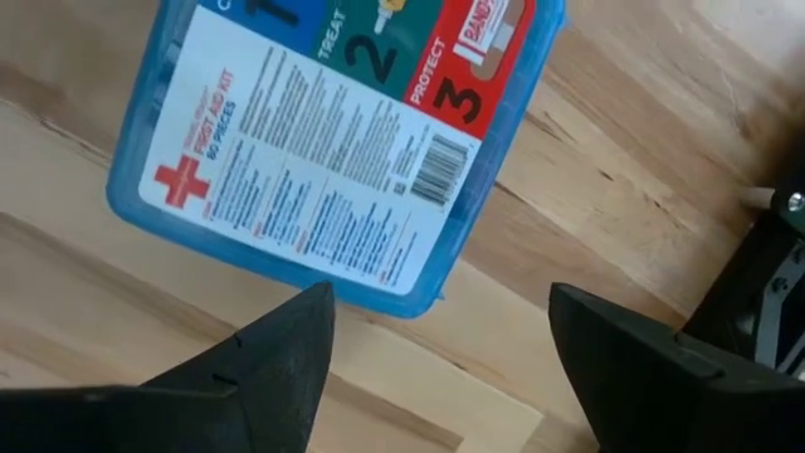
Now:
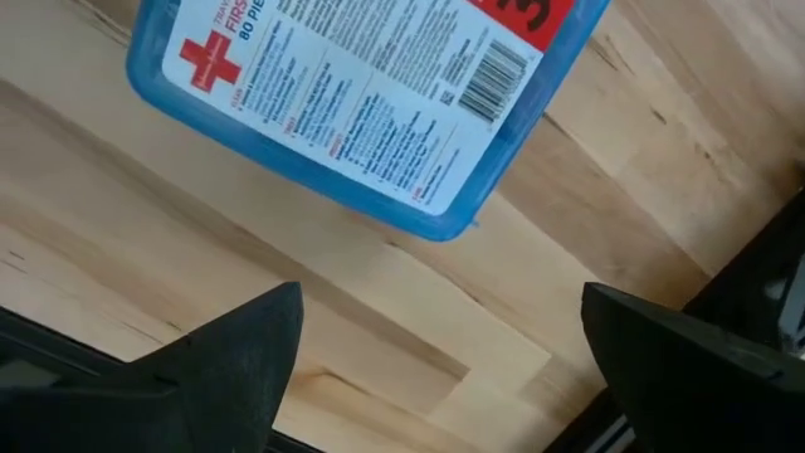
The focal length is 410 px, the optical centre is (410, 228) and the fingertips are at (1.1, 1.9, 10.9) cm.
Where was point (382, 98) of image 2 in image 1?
[339, 195]
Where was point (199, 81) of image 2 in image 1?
[172, 199]
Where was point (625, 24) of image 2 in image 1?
[561, 101]
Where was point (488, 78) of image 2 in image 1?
[435, 167]
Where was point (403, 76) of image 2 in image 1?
[357, 174]
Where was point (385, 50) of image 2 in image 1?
[338, 154]
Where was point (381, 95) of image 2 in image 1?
[339, 192]
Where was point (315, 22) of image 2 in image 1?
[273, 137]
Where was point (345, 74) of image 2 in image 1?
[304, 179]
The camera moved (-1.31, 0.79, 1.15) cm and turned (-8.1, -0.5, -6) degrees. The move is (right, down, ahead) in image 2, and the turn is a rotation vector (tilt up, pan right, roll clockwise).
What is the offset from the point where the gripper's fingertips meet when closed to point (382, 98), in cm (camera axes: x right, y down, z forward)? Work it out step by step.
Same point in image 1: (339, 195)
Lens distortion: small
With the camera's turn undone = (339, 195) rotated by (8.1, 0.5, 6) degrees = (348, 128)
Parallax in x = 348 - 382 = -34 px
Pixels from centre = 348 - 410 = -62 px
Depth = (focal length * move right - pixels from centre * move ahead) / parallax = (410 * (-1.31) - (-62) * 1.15) / (-34) = (-537.1 - (-71.3)) / (-34) = -465.8 / (-34) = 13.7 cm
Right of the camera = (x - centre x) * depth / focal length = (382 - 410) * 13.7 / 410 = -0.9 cm
Down from the camera = (y - centre y) * depth / focal length = (98 - 228) * 13.7 / 410 = -4.3 cm
From the fingertips = (right, down, depth) - fingertips = (-0.9, -4.3, 13.7) - (1.1, 1.9, 10.9) = (-2.0, -6.2, 2.8) cm
Would the fingertips close on that exact spot? no
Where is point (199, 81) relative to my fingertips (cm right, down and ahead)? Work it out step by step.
Same point in image 1: (172, 199)
Lens distortion: small
With the camera's turn undone = (172, 199) rotated by (8.1, 0.5, 6) degrees = (178, 115)
Parallax in y = 115 - 81 = 34 px
Pixels from centre = 115 - 228 = -113 px
Depth = (focal length * move down - pixels from centre * move ahead) / parallax = (410 * 0.79 - (-113) * 1.15) / 34 = (323.9 - (-129.95)) / 34 = 453.85 / 34 = 13.3 cm
Right of the camera = (x - centre x) * depth / focal length = (199 - 410) * 13.3 / 410 = -6.8 cm
Down from the camera = (y - centre y) * depth / focal length = (81 - 228) * 13.3 / 410 = -4.8 cm
From the fingertips = (right, down, depth) - fingertips = (-6.8, -4.8, 13.3) - (1.1, 1.9, 10.9) = (-7.9, -6.7, 2.4) cm
Would the fingertips close on that exact spot? no
